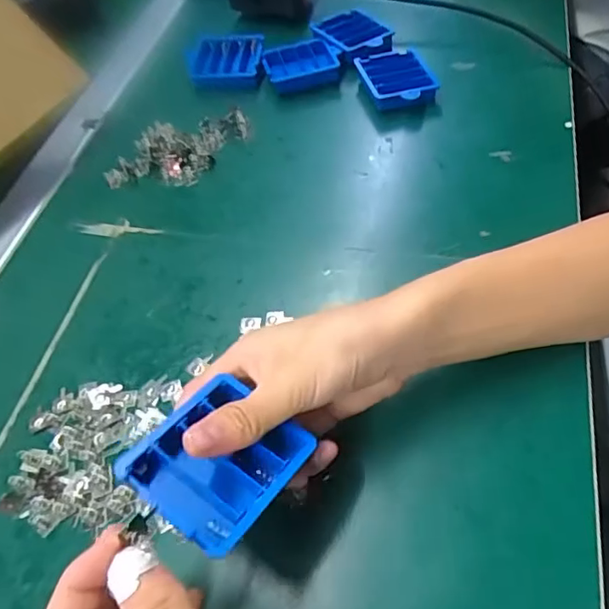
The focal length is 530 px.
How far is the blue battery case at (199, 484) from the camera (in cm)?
25.8
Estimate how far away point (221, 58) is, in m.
0.553
